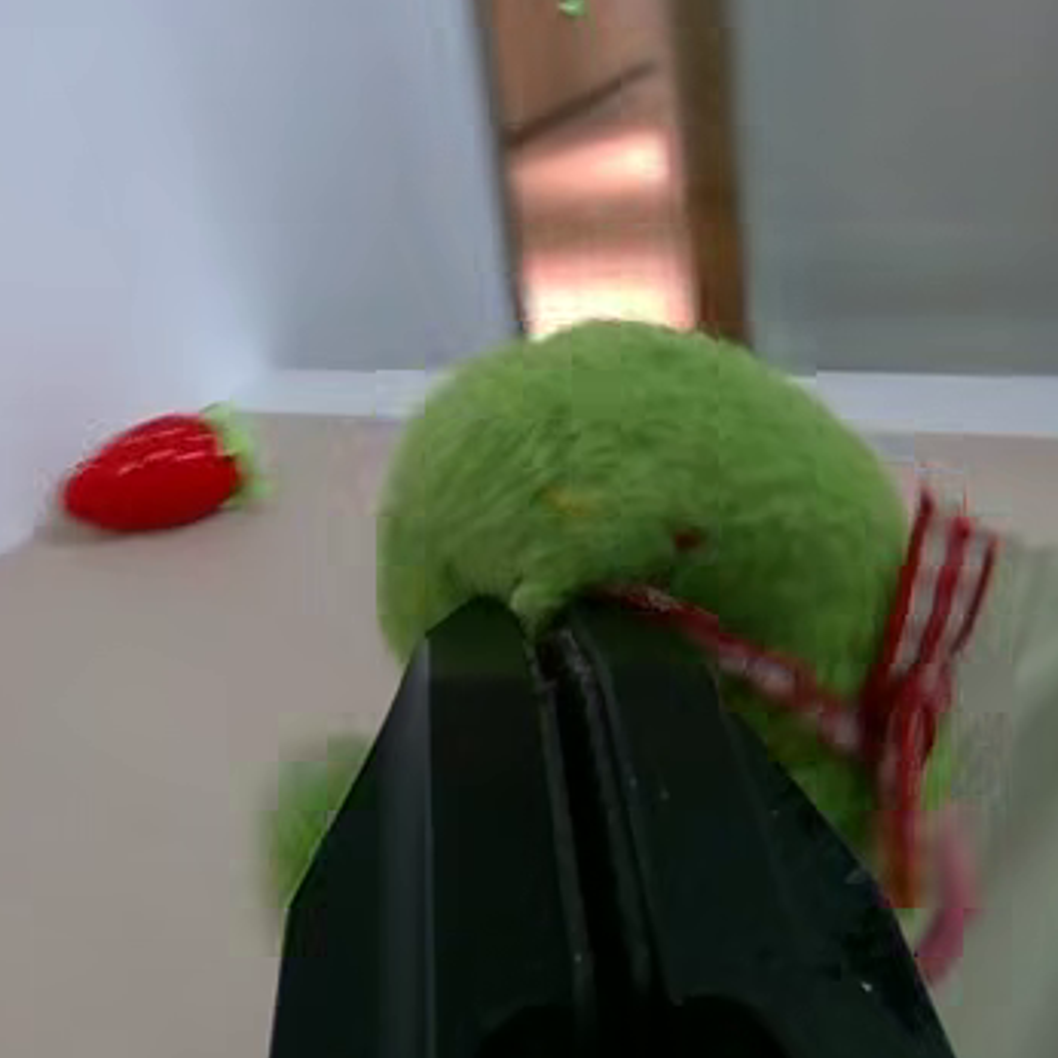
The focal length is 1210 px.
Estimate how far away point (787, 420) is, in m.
0.103
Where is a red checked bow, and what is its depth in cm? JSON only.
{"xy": [891, 726], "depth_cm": 10.4}
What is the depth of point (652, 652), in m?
0.082
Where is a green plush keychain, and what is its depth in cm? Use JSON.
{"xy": [625, 460], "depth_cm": 9.6}
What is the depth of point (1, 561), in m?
0.675
